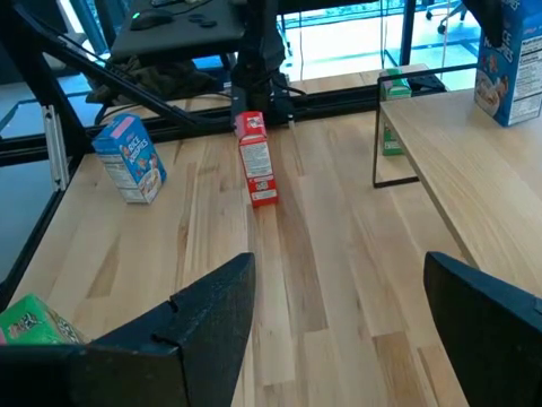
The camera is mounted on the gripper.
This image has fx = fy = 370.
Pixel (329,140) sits 26.9 inches from the camera.
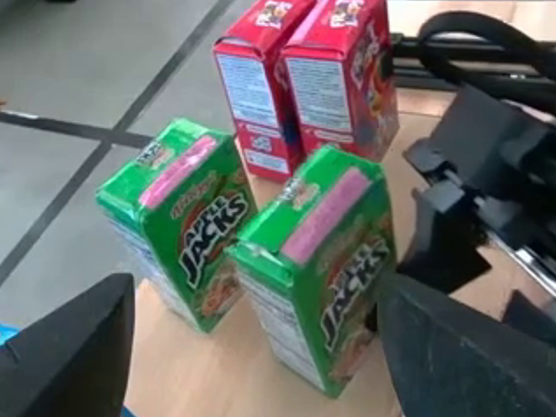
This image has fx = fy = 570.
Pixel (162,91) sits 95.5 inches from the camera.
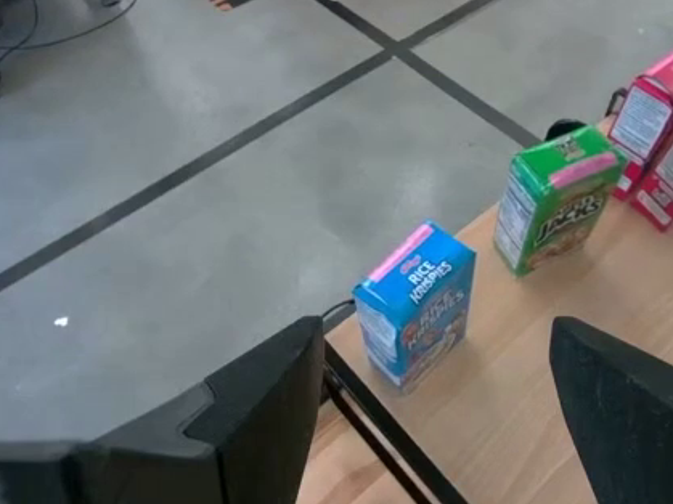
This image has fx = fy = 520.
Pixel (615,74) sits 80.4 inches from the camera.
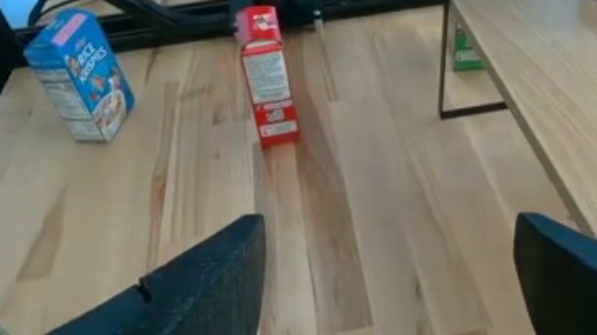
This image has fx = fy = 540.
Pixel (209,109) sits 25.0 inches from the camera.
